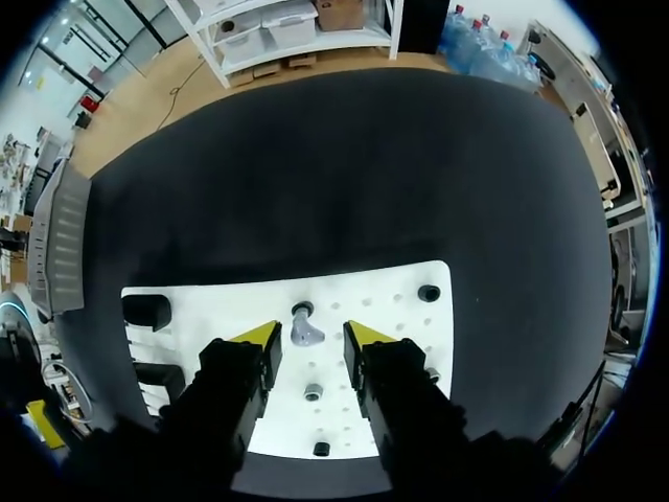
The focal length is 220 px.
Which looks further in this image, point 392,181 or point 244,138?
point 244,138

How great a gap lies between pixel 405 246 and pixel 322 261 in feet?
0.19

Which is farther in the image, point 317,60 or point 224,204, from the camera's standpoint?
point 317,60

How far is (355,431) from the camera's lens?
0.388 feet

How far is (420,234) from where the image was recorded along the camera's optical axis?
14.3cm

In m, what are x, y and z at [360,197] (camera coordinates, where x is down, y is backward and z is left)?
(-0.033, -0.151, -0.028)

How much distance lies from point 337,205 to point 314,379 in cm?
12.1

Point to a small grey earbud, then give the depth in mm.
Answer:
(306, 333), 102 mm

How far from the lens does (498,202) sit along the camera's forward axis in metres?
0.14

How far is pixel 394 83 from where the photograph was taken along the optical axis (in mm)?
164

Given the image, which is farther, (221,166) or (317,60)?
(317,60)

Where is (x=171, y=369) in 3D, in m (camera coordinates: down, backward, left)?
(0.104, -0.130, 0.123)

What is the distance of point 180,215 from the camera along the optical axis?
0.17 metres

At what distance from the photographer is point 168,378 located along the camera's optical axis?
117 mm

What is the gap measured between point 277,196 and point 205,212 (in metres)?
0.07

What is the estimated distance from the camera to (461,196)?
0.468ft

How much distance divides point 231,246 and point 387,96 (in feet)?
0.61

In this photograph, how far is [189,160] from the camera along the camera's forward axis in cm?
17.6
